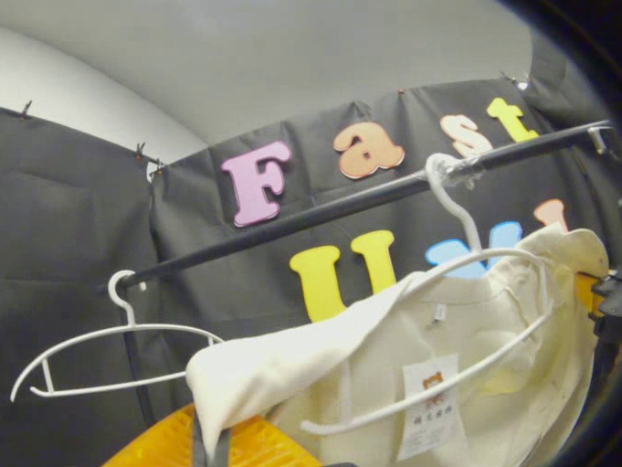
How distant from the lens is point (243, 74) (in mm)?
2119

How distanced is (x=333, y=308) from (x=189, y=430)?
726 millimetres

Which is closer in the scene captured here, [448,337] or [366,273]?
[448,337]

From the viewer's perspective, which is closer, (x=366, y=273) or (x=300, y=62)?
(x=366, y=273)

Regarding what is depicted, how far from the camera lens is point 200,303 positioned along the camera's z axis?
90.0 cm

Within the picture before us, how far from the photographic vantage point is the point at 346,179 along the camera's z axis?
3.200ft

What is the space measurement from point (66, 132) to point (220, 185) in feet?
2.42

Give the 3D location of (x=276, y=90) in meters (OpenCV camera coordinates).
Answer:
(-0.195, -1.449, 2.331)

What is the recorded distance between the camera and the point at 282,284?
86.2 cm

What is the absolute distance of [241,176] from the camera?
109.2 centimetres

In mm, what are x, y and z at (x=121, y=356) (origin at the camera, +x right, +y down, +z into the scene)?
(-548, 433, 674)

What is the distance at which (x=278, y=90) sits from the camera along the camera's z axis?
234.3cm

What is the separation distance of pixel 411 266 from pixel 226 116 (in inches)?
95.20

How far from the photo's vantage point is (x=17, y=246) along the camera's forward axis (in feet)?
1.61

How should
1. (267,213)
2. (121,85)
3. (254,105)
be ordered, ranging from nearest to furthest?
(267,213) → (121,85) → (254,105)

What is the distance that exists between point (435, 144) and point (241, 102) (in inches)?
81.21

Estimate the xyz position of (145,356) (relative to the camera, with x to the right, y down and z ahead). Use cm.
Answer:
(-50.6, 45.8, 74.9)

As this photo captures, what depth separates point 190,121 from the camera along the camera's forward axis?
97.27 inches

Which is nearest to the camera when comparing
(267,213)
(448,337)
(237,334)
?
(448,337)

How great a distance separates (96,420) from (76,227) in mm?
719

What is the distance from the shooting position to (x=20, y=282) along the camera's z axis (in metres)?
0.46

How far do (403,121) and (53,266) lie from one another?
1296 mm

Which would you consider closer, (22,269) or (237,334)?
(22,269)
